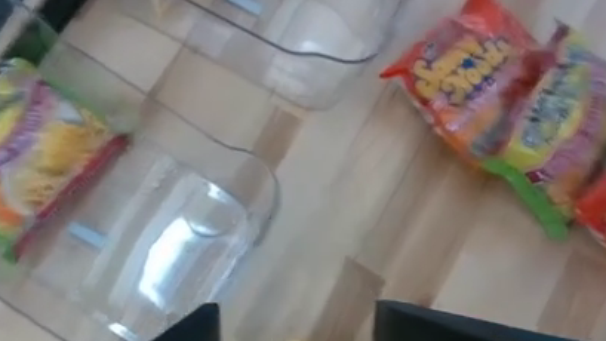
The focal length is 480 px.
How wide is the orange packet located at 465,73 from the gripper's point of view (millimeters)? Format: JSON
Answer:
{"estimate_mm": 118}
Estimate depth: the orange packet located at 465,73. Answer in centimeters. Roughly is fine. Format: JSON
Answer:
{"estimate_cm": 40}
